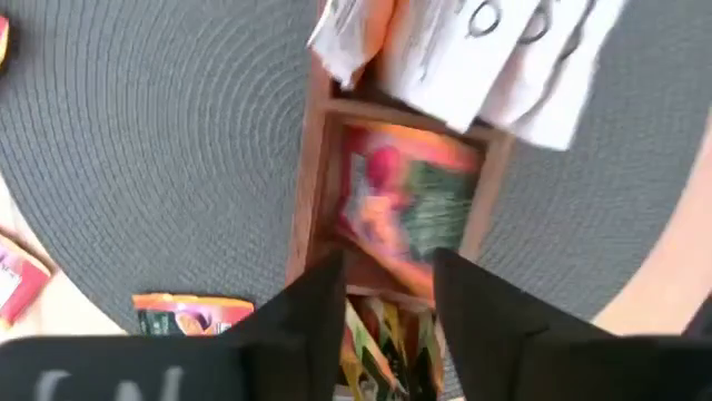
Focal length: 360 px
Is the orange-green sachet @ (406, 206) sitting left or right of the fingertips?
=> Relative to the gripper, the orange-green sachet @ (406, 206) is on the right.
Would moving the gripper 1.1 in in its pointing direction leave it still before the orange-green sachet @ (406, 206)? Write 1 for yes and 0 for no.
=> 1
